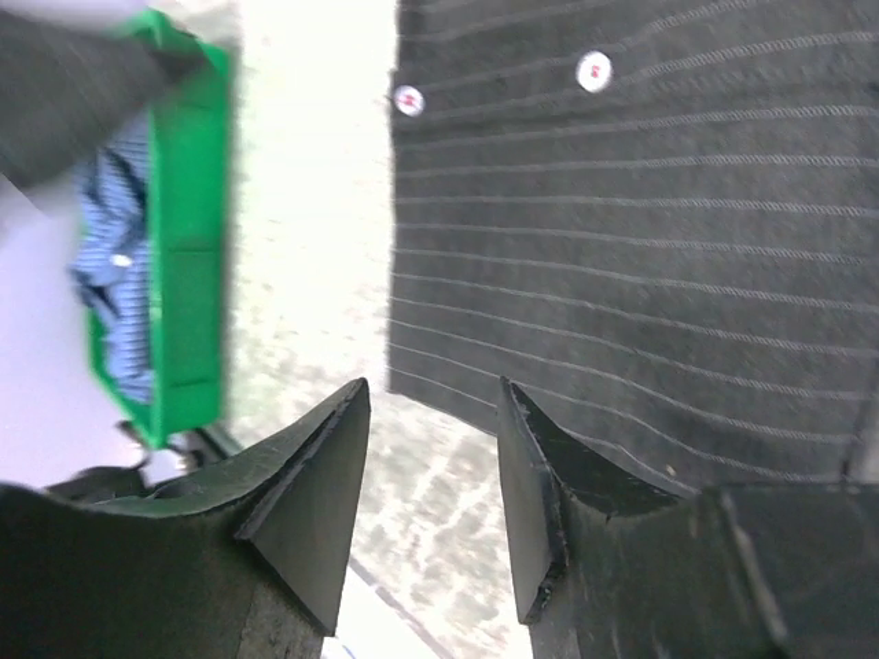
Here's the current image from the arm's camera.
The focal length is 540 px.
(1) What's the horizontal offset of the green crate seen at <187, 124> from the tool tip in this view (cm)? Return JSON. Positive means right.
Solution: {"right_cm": -21.2}
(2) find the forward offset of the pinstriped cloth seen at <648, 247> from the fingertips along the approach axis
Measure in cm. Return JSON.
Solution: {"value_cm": 6.1}
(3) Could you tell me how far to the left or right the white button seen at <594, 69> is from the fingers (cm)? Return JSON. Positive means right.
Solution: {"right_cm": 5.6}
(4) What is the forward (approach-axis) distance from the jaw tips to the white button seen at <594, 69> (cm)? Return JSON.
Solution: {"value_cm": 11.6}
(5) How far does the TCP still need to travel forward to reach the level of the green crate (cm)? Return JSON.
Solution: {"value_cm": 32.4}
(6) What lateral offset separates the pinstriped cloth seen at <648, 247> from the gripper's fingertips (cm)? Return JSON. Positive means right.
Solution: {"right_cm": 7.4}
